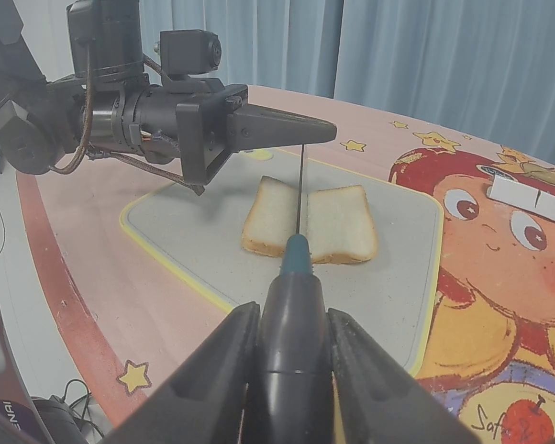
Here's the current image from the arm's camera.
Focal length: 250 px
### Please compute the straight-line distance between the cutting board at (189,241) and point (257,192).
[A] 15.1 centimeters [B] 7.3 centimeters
B

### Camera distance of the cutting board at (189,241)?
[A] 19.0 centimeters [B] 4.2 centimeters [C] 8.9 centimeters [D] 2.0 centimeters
A

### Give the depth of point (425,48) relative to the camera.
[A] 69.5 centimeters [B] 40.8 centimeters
A

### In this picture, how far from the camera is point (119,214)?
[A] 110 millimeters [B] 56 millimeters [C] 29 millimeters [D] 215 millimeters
D

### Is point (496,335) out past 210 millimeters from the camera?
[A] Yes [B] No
B

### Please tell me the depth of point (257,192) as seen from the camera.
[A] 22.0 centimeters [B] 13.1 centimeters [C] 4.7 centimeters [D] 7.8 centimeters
A

